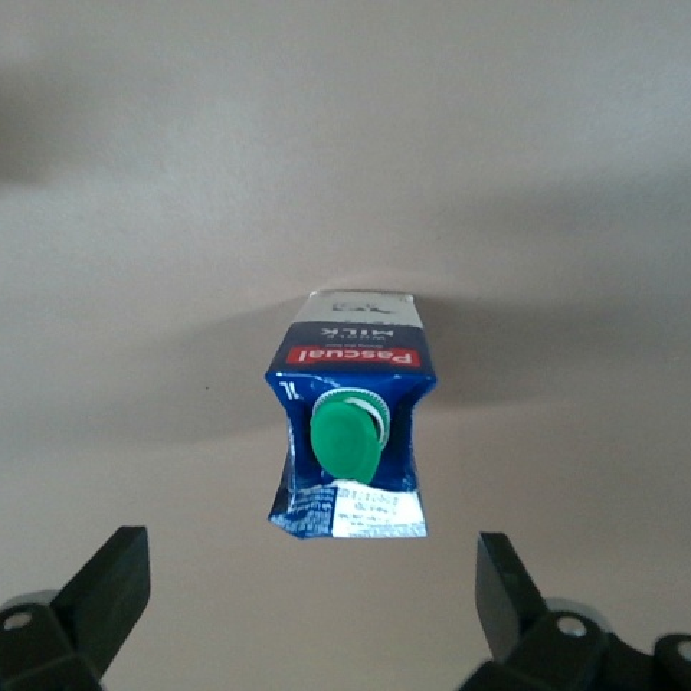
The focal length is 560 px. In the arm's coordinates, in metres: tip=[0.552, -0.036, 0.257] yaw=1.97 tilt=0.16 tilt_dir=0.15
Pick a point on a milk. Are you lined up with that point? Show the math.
Milk: pixel (350, 439)
Where the gripper would land: (328, 472)
Error right in the picture: about 0.009 m
Error up in the picture: about 0.018 m
Picture right, in the arm's axes = (cos(yaw), sin(yaw)) = (cos(1.97), sin(1.97)) = (-0.389, 0.921)
Picture up, in the arm's axes = (-sin(yaw), cos(yaw)) = (-0.921, -0.389)
Move = error right * picture right + error up * picture up = 0.009 * (-0.389, 0.921) + 0.018 * (-0.921, -0.389) = (-0.020, 0.001) m
New position = tip + move = (0.552, -0.036) + (-0.020, 0.001) = (0.532, -0.035) m
Distance to move = sqrt((-0.020)^2 + 0.001^2) = 0.02002 m
Lined up (within 0.02 m)? 0.02002 >= 0.02, so no
